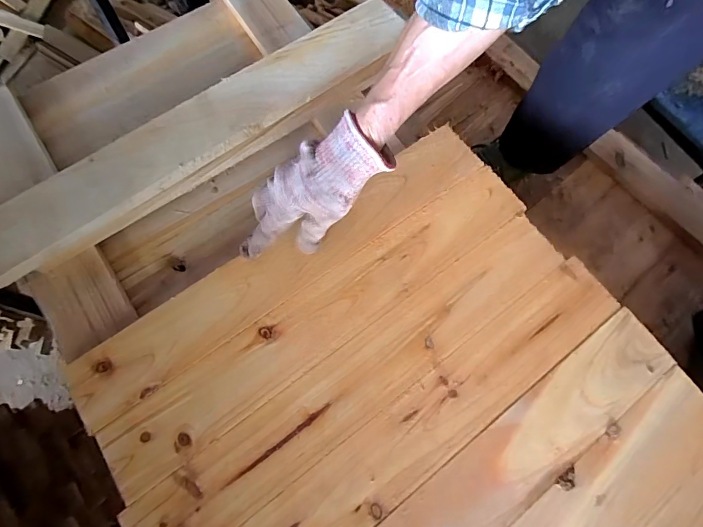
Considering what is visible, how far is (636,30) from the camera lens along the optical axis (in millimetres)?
416

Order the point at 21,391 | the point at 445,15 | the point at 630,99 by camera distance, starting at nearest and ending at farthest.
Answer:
the point at 445,15, the point at 630,99, the point at 21,391

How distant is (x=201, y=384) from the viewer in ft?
1.271

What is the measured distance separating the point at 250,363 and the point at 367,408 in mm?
122

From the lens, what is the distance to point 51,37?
67.75 inches

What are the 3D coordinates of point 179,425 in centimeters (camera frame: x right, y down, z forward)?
(-16.1, 15.1, 37.5)

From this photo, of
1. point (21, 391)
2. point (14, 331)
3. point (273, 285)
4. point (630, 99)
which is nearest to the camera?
point (273, 285)

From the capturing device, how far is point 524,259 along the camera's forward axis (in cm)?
44.1

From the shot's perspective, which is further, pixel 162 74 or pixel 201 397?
pixel 162 74

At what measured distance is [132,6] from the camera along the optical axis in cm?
184.4

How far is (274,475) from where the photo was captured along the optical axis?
1.194 ft

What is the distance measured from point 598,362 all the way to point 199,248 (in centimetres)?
44.9

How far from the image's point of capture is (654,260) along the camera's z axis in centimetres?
71.6

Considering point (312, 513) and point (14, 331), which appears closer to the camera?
point (312, 513)

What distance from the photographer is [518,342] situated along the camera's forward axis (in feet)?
1.342

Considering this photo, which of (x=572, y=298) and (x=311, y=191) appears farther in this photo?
(x=572, y=298)

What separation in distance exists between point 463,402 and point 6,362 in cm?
191.2

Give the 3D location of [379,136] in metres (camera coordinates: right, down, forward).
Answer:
(0.024, -0.110, 0.349)

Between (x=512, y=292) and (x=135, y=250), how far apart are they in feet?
1.402

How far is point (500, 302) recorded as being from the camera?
1.388 feet

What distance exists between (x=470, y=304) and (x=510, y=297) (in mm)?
43

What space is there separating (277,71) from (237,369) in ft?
1.162

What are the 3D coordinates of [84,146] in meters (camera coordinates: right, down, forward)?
(-0.342, -0.150, 0.516)
